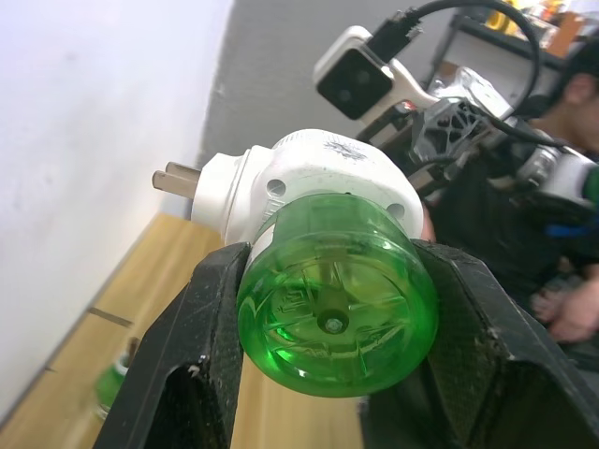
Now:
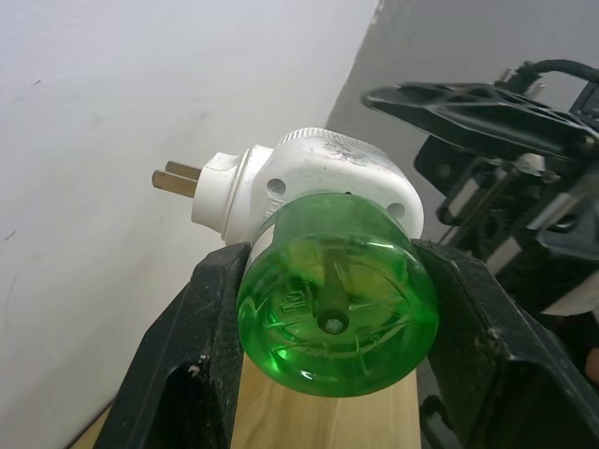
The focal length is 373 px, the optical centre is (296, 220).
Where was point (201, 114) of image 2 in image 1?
[72, 57]
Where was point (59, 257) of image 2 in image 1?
out of view
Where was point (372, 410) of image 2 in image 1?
hidden
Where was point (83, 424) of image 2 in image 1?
[22, 391]
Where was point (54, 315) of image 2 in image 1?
out of view
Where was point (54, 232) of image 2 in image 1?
out of view
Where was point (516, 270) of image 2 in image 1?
hidden
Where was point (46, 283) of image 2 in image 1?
out of view
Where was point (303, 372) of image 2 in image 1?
moved
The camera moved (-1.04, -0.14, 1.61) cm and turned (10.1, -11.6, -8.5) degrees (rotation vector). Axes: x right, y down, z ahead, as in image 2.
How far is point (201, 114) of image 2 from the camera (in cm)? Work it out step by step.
In image 1: (72, 57)
Lens distortion: small
Corrected for the turn = (72, 57) rotated by (-10.1, 11.6, 8.5) degrees = (192, 119)
Shift in x = 192 − 201 = -9 px, too small to triangulate
Estimated depth ≈ 22.9 cm
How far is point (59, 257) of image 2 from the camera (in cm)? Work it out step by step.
In image 1: out of view, so can't triangulate
Estimated depth ≈ 17.0 cm
